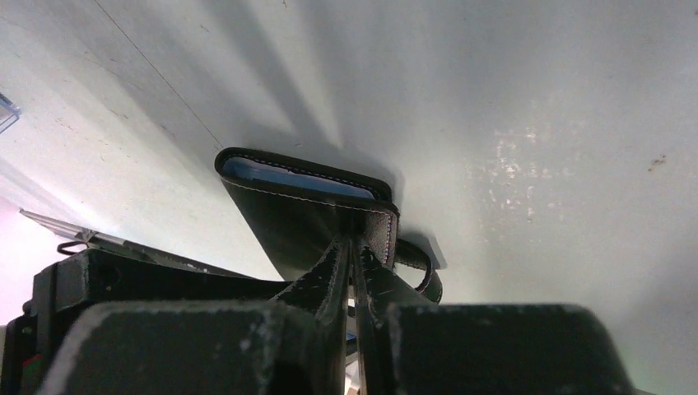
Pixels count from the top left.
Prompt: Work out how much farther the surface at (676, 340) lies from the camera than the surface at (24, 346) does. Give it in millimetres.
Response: 26

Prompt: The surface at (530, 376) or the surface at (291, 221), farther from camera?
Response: surface at (291, 221)

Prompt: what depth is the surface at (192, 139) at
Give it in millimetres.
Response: 165

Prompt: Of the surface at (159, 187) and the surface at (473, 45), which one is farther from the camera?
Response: surface at (159, 187)

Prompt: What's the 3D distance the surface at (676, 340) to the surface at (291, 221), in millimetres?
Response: 162

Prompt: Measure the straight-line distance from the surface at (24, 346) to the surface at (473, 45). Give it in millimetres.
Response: 158

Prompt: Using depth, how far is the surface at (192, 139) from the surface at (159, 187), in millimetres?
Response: 94

